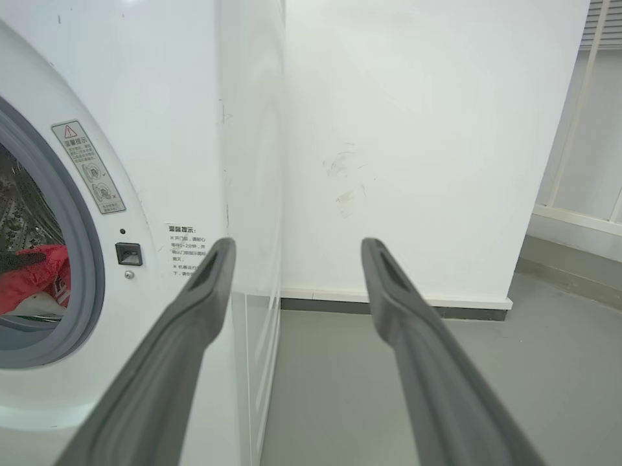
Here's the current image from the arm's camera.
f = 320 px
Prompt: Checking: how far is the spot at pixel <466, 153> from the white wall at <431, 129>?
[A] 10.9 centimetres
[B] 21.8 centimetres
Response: A

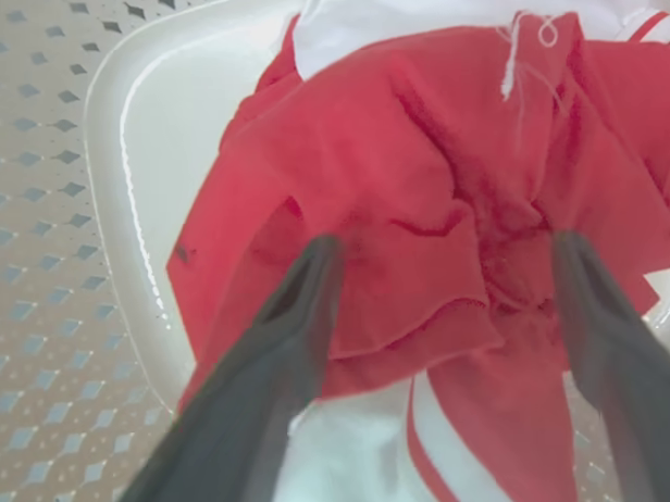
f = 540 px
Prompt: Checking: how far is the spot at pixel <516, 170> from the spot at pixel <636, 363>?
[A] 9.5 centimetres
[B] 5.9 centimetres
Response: B

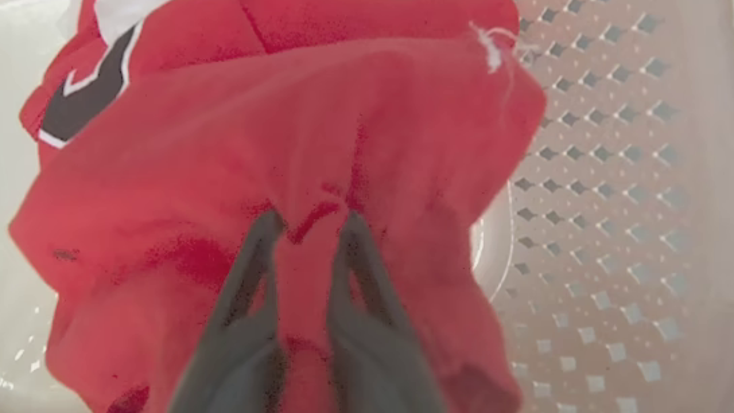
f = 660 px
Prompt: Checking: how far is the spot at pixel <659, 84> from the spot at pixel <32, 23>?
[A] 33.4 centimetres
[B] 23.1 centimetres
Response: B

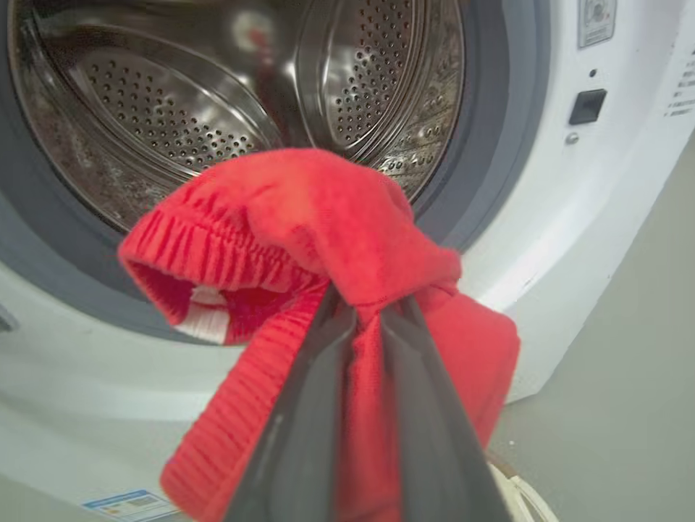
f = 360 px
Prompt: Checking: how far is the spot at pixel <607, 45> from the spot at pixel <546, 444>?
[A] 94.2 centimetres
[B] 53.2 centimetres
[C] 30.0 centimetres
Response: B

